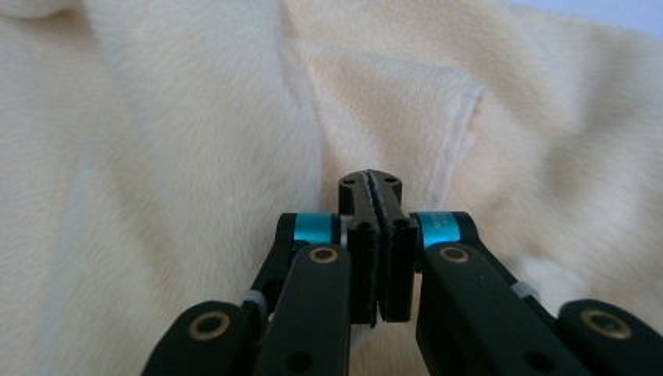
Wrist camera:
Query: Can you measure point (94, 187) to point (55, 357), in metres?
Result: 0.061m
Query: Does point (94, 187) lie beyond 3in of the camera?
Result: yes
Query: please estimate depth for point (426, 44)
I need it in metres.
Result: 0.179m
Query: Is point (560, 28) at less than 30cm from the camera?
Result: yes
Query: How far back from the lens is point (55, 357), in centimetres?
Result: 11.7cm
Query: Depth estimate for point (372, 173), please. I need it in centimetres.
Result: 12.2cm
